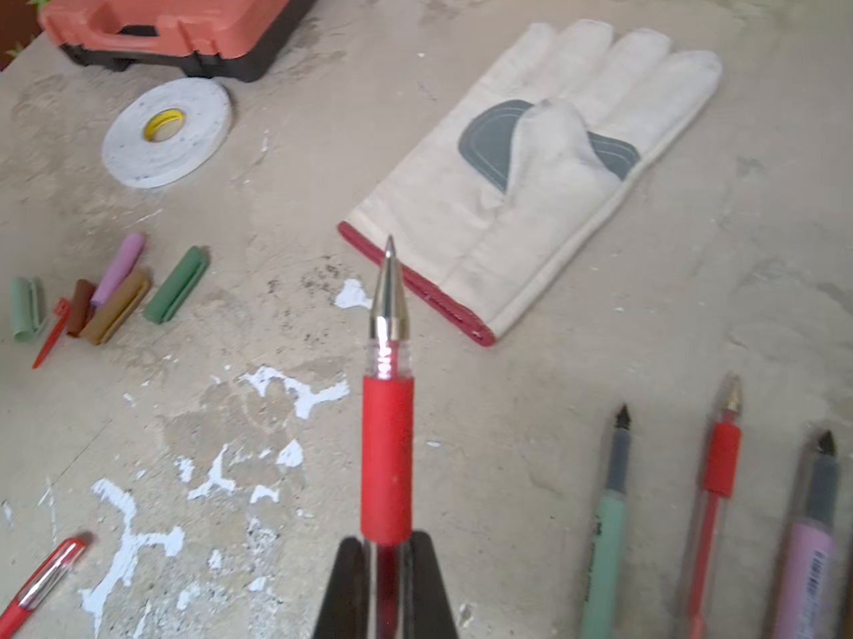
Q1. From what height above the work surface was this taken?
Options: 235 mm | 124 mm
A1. 235 mm

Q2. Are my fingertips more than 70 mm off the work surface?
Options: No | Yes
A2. Yes

